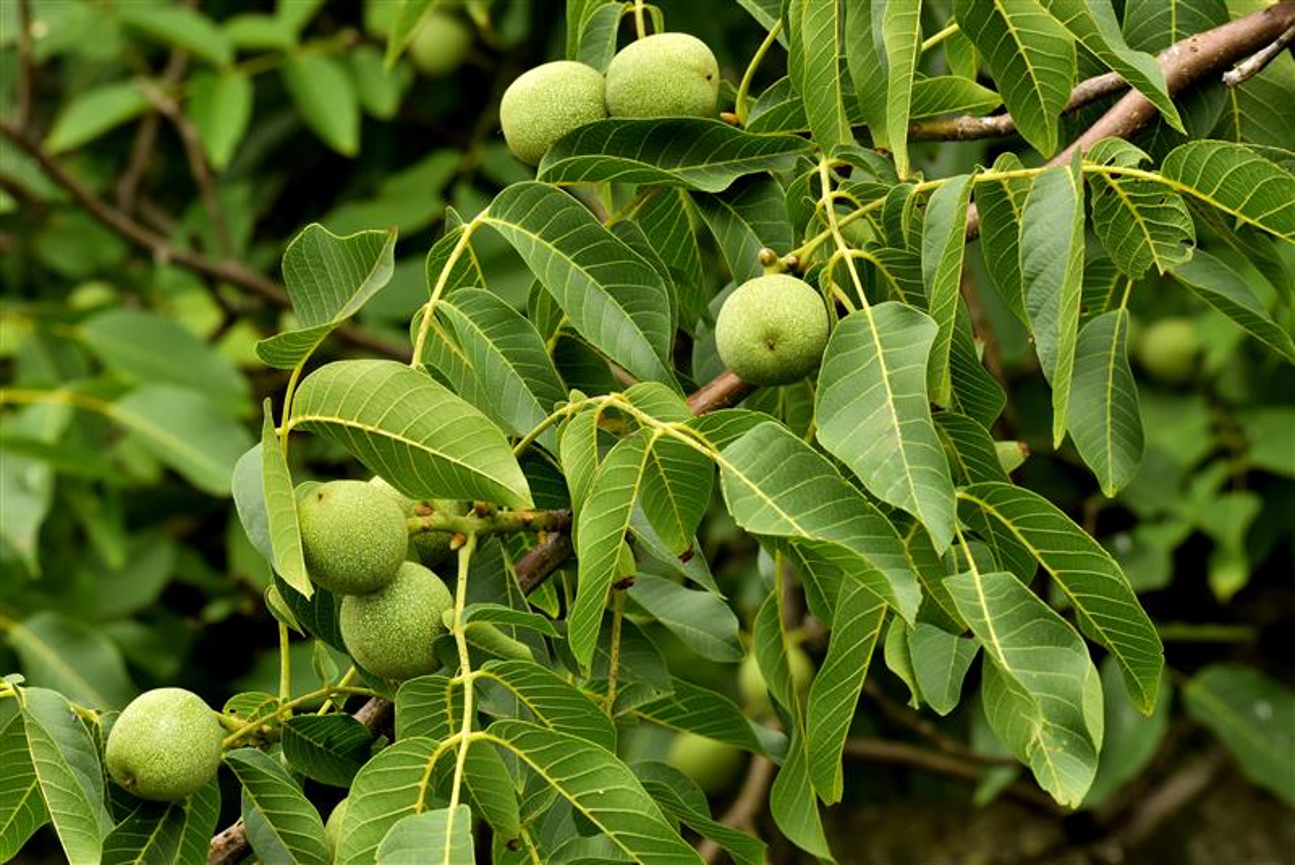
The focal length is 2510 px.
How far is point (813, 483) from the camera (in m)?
0.96
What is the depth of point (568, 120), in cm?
113.5
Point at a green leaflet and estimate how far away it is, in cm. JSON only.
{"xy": [1056, 277], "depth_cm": 100.1}
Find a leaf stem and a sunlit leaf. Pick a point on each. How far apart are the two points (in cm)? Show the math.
Leaf stem: pixel (462, 671), depth ~ 98.9 cm
Sunlit leaf: pixel (410, 431), depth ~ 99.5 cm
Difference across the image ~ 9.7 cm
Depth difference = 99.5 - 98.9 = 0.6 cm
Straight-line distance = sqrt(difference across the image**2 + depth difference**2) = sqrt(9.7**2 + 0.6**2) = 9.7 cm
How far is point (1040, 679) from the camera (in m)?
0.96
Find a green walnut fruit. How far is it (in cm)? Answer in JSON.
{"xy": [397, 624], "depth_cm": 101.5}
